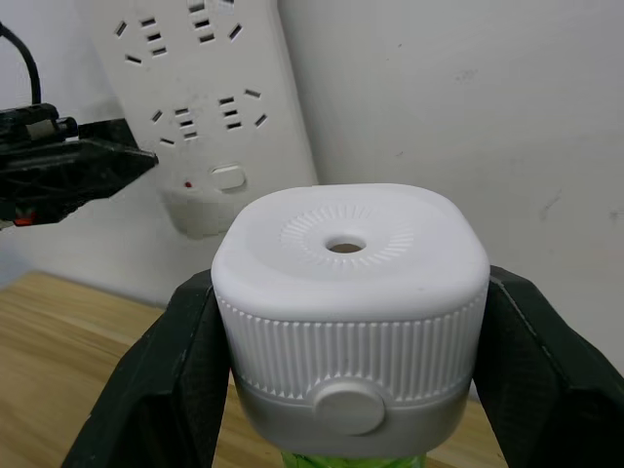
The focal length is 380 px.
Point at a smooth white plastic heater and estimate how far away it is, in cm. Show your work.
Pixel: (352, 287)
Opposite edges: (224, 321), (481, 321)
Span in the image = 481 - 224 = 257 px
Physical span: about 4.7 cm
Distance from the camera = focal length * physical span / span in the image = 380 * 4.7 / 257 = 6.9 cm
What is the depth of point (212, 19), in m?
0.172
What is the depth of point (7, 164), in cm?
16.5
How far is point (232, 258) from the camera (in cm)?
7.4
